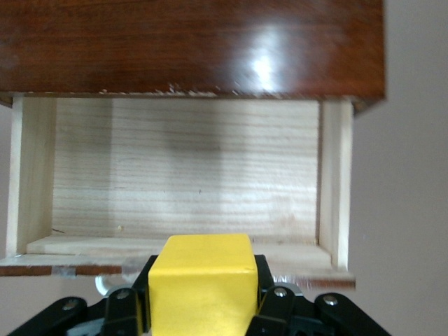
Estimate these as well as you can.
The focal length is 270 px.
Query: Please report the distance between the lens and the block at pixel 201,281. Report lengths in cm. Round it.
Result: 12cm
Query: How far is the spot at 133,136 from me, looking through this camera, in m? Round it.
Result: 0.31m
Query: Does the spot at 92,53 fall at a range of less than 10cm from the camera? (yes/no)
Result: No
